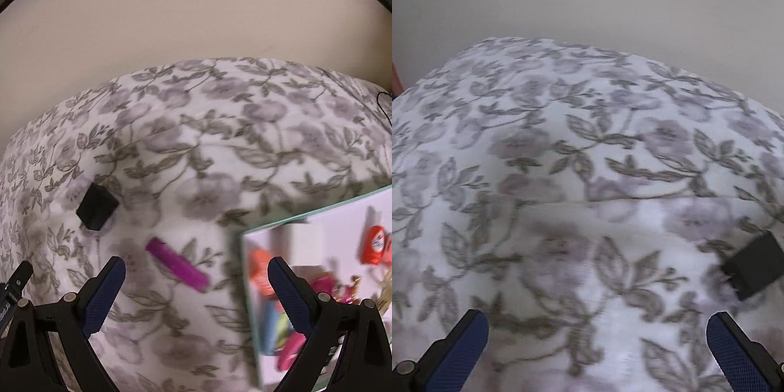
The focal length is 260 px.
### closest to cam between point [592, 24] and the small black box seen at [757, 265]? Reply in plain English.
The small black box seen at [757, 265] sits closer.

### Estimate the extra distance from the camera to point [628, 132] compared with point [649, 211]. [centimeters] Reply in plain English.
Looks like 7.3 cm.

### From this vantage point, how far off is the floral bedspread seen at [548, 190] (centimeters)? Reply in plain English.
25.1 cm or so.

